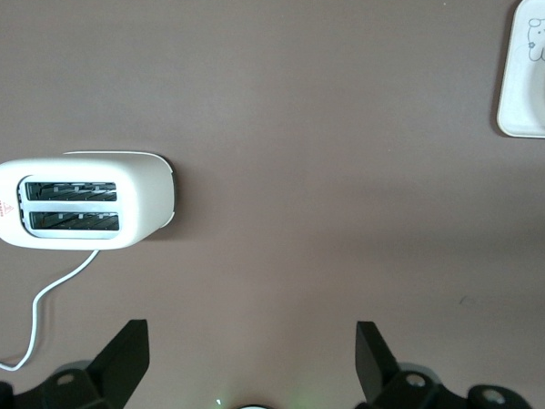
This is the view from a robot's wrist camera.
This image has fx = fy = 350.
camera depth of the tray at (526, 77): 57.3 cm
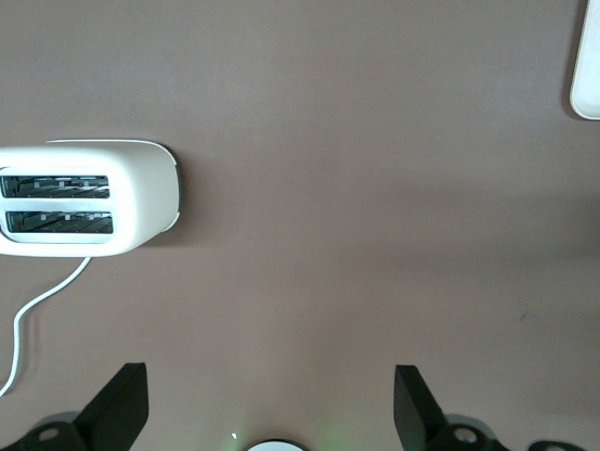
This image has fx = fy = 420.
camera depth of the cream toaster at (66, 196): 51.5 cm
